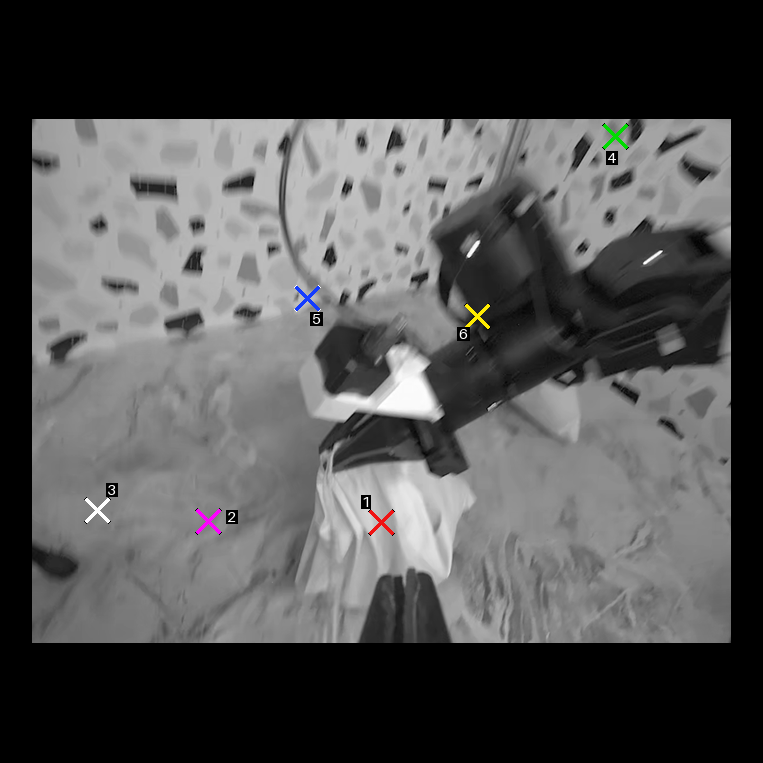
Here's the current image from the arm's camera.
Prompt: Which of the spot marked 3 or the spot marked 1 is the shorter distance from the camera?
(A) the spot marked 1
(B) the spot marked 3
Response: A

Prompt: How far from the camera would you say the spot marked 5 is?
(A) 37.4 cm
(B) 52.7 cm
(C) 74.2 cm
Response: C

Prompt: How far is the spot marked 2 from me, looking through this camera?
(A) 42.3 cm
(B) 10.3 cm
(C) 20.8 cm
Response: A

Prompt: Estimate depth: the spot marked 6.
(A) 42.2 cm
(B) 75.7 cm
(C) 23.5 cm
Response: C

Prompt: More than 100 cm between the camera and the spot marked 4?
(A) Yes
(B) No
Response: B

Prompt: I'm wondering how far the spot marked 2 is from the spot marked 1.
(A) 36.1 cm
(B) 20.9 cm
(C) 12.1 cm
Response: B

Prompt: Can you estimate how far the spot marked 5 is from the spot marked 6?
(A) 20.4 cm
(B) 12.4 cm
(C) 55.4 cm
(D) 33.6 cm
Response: C

